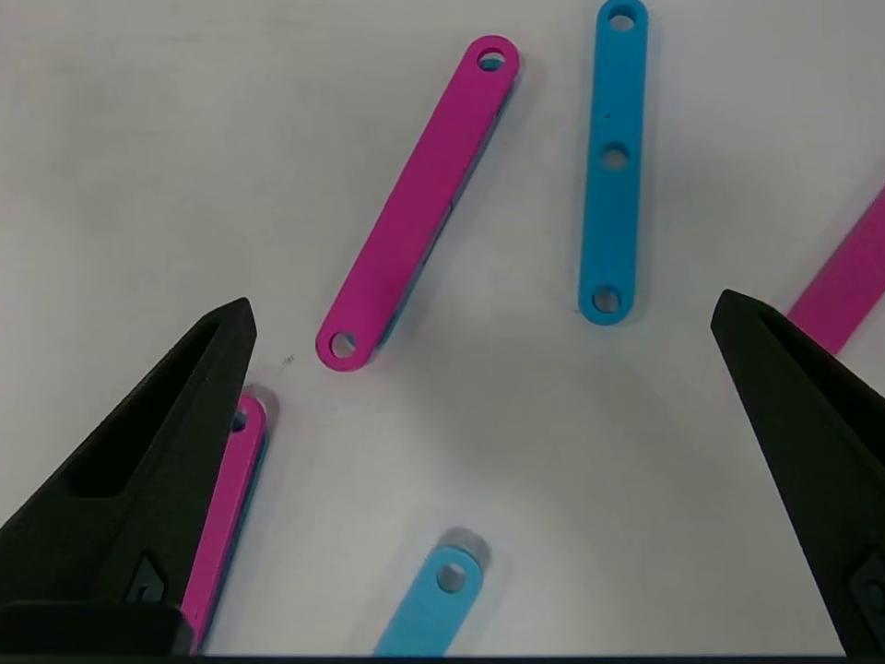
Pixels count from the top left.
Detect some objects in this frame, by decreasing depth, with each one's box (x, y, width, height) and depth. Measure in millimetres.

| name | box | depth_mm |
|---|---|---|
| purple plastic bar | [315, 35, 204, 337] | 206 |
| purple plastic bar | [181, 395, 85, 258] | 206 |

